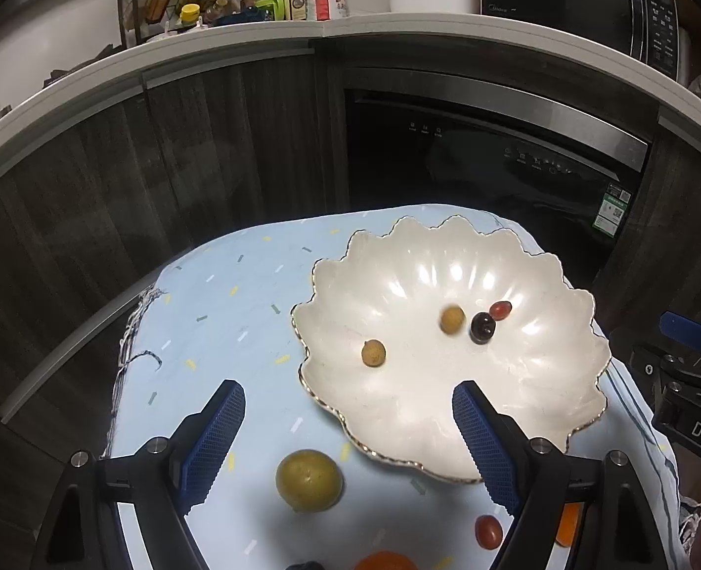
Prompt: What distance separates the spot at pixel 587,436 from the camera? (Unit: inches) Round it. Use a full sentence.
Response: The camera is separated from the spot at pixel 587,436 by 8 inches.

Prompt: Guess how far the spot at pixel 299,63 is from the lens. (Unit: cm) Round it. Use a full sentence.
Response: The distance from the camera to the spot at pixel 299,63 is 50 centimetres.

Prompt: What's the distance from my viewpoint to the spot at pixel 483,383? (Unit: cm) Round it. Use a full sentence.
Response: From the viewpoint of this photo, the spot at pixel 483,383 is 25 centimetres away.

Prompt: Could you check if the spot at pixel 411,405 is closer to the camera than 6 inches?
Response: nope

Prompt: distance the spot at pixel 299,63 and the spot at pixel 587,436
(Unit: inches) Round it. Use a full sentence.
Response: The spot at pixel 299,63 and the spot at pixel 587,436 sit about 30 inches from each other.

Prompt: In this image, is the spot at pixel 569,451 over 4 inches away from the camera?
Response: yep

